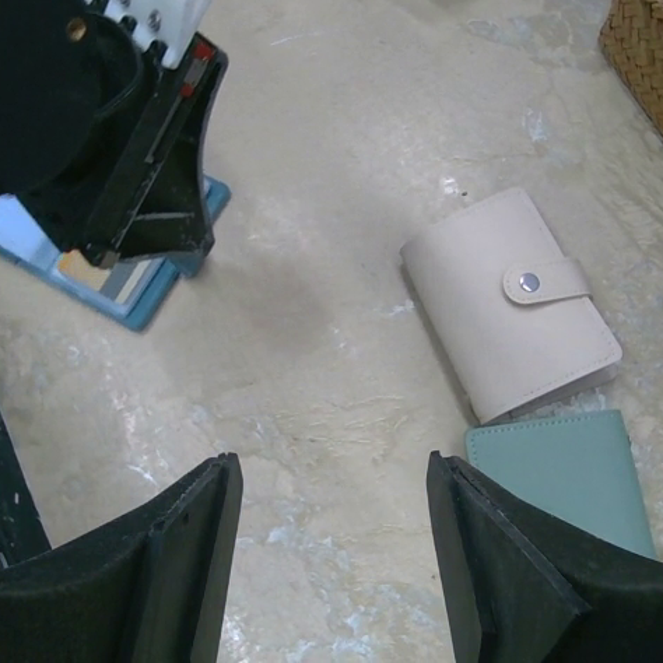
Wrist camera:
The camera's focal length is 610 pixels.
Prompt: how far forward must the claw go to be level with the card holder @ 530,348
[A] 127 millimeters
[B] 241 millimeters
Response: [A]

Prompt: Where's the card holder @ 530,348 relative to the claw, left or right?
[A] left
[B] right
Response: [B]

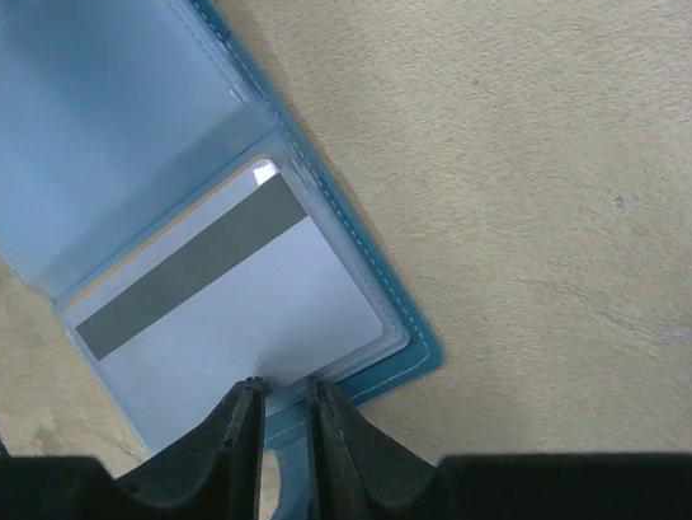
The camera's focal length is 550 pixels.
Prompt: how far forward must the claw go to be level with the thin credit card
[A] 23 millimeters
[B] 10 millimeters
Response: [A]

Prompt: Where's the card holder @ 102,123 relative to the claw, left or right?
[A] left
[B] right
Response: [A]

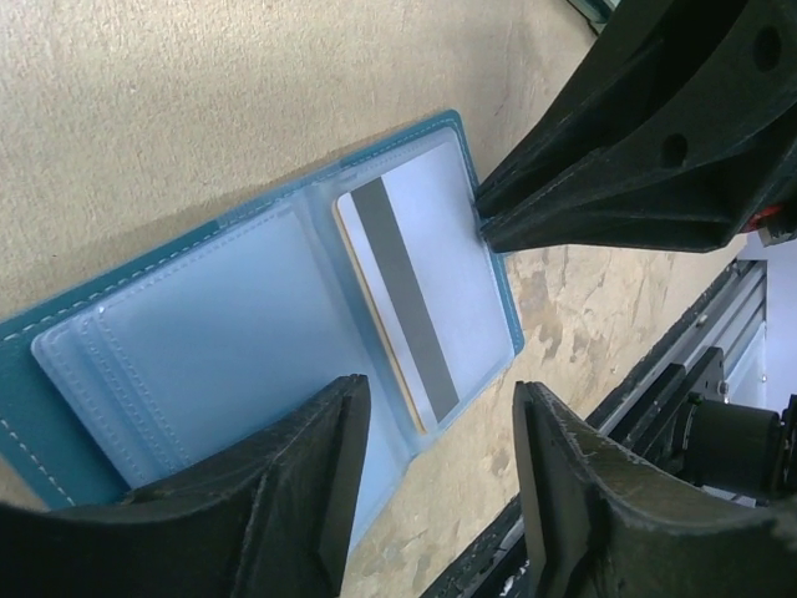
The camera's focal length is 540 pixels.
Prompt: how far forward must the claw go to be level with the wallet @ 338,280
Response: 26 millimeters

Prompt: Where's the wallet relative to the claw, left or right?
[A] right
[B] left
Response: [B]

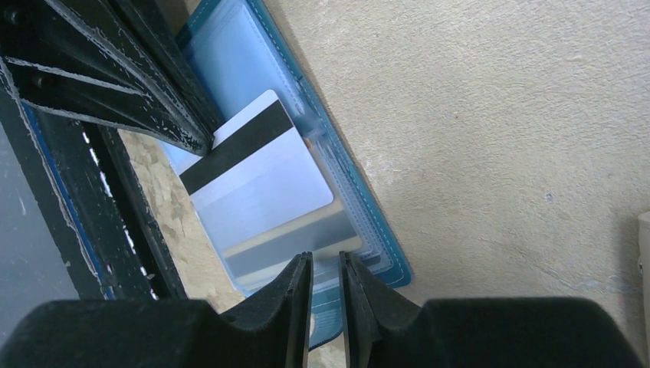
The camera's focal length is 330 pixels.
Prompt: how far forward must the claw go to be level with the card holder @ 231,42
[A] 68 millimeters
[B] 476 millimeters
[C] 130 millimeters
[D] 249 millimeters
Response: [A]

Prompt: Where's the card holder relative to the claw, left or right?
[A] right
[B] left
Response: [B]

